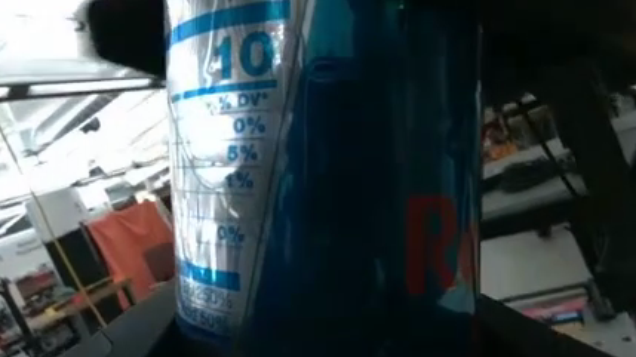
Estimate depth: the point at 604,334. Measured from the camera, the point at 604,334 is 63.3 cm away.
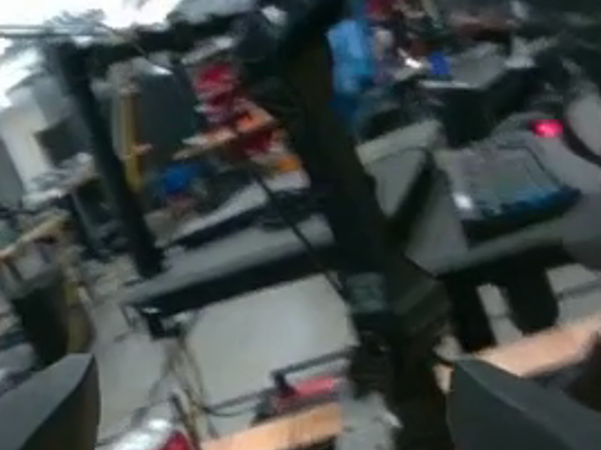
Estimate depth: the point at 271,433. Measured from the camera, the point at 271,433 is 81.6 cm away.
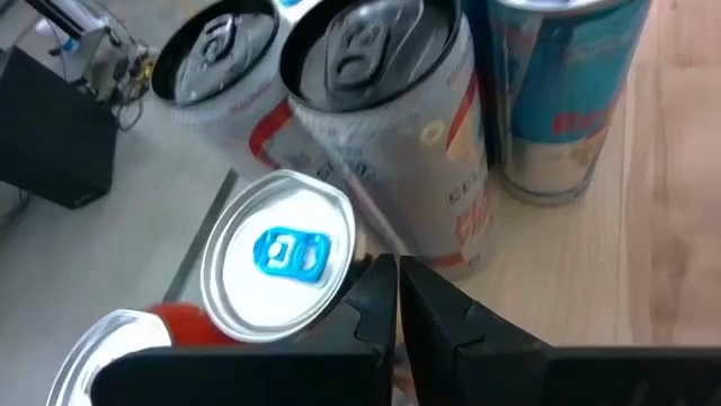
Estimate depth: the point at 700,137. Measured from the camera, the point at 700,137 is 24.7 cm away.
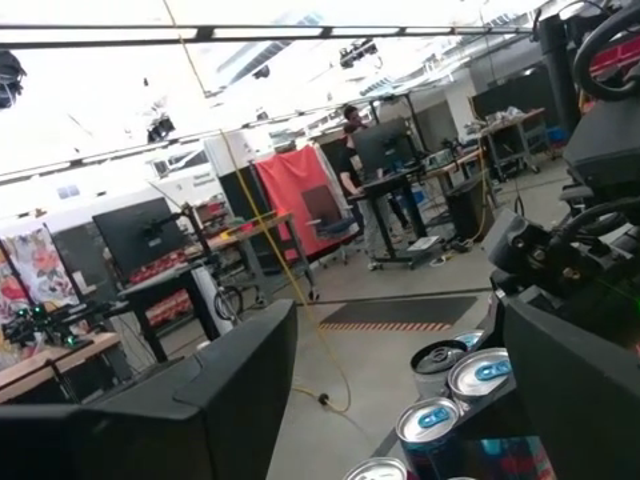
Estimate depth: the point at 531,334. Measured from the camera, the point at 531,334 is 8.6 cm away.
